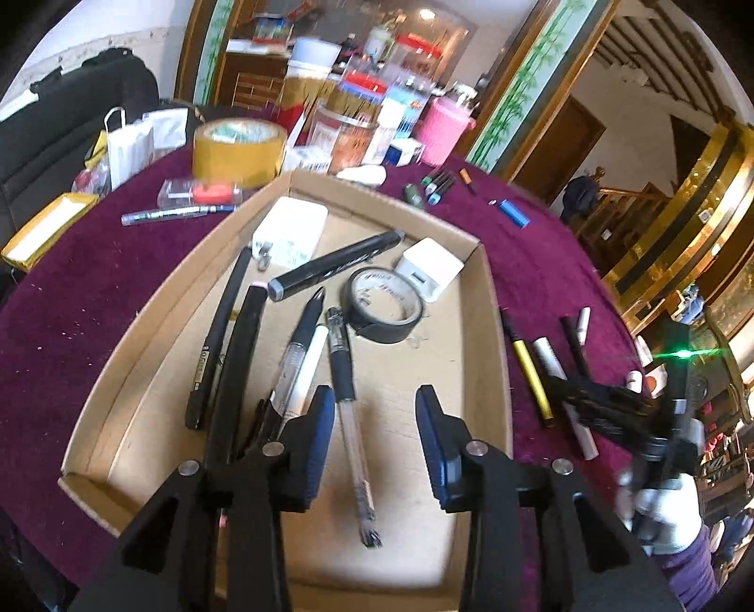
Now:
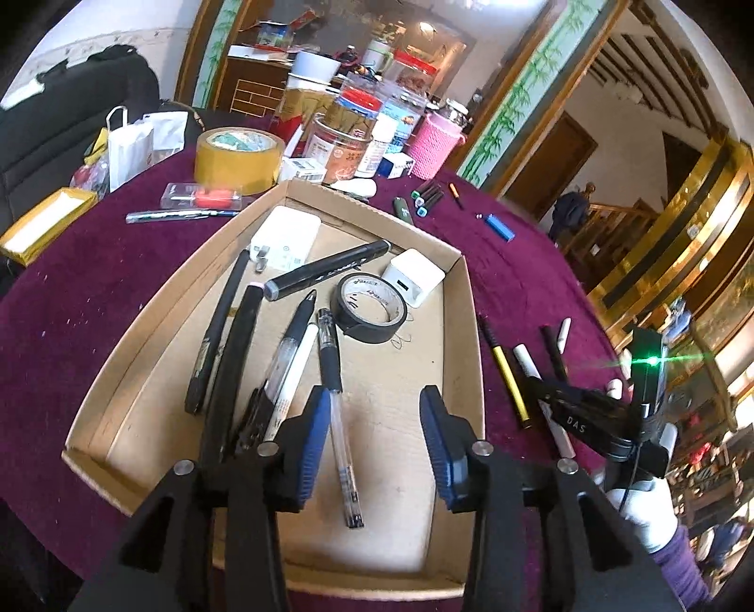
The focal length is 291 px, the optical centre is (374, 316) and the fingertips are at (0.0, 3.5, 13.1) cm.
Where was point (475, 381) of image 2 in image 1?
[498, 380]
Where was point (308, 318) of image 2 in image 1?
[317, 319]
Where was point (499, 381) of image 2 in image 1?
[520, 378]
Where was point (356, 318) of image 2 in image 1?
[369, 316]
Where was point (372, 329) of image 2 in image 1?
[387, 328]
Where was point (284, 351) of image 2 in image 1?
[291, 357]
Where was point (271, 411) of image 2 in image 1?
[278, 424]
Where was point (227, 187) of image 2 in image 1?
[226, 181]
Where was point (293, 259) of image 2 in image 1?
[298, 255]
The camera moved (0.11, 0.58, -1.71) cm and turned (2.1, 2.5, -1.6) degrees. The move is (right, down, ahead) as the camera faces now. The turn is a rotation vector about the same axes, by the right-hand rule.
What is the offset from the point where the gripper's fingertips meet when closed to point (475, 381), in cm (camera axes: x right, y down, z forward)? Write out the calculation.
Same point in image 1: (498, 380)
Lens distortion: too large to triangulate
Depth ≈ 18.9 cm
Right of the camera ≈ 7.0 cm
Down from the camera ≈ 4.5 cm
From the fingertips = (right, down, depth) - fingertips = (7.0, 4.5, 18.9) - (0.0, 3.5, 13.1) = (7.0, 1.0, 5.8) cm
Would closing now pinch that exact spot? no
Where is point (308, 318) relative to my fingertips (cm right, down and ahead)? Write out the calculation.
Same point in image 1: (317, 319)
Lens distortion: small
Corrected for the turn = (317, 319) rotated by (-2.1, -2.5, 1.6) degrees = (303, 328)
Parallax in y = 328 - 318 = 10 px
Pixels from centre = 328 - 316 = 12 px
Depth = (focal length · move down - pixels from centre · move ahead) / parallax = (291 · 0.58 - 12 · (-1.71)) / 10 = (168.78 - (-20.52)) / 10 = 189.3 / 10 = 18.9 cm
Right of the camera = (x - centre x) · depth / focal length = (308 - 374) · 18.9 / 291 = -4.3 cm
Down from the camera = (y - centre y) · depth / focal length = (318 - 316) · 18.9 / 291 = 0.1 cm
From the fingertips = (right, down, depth) - fingertips = (-4.3, 0.1, 18.9) - (0.0, 3.5, 13.1) = (-4.3, -3.4, 5.8) cm
Would closing now pinch that exact spot? no
